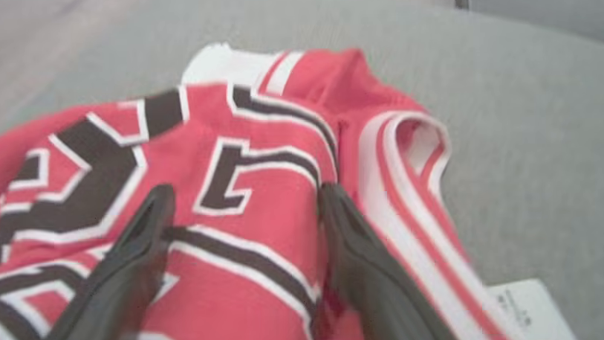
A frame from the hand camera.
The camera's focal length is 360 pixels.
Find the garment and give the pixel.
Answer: [252, 298]
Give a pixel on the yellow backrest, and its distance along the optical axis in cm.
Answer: This image doesn't seem to have a yellow backrest in it.
